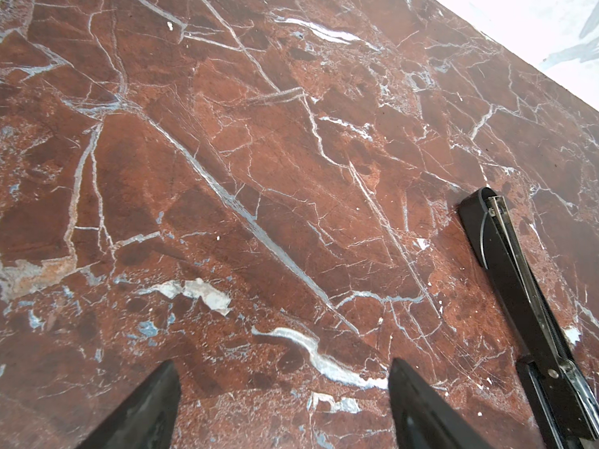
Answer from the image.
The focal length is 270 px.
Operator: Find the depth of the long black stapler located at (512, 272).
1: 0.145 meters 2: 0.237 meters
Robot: 2: 0.237 meters
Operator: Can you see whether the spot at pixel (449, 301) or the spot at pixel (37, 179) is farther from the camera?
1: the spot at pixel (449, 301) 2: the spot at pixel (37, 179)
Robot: 1: the spot at pixel (449, 301)
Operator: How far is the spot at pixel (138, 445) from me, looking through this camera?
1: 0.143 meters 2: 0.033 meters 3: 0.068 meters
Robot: 3: 0.068 meters
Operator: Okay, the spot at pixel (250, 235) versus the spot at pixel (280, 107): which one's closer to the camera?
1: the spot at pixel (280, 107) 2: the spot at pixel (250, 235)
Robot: 2: the spot at pixel (250, 235)
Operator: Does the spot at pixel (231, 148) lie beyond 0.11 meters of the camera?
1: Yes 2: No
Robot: 1: Yes
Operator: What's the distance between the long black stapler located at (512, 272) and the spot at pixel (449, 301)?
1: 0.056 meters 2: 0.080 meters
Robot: 1: 0.056 meters
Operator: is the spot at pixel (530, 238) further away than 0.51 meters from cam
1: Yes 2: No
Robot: 2: No
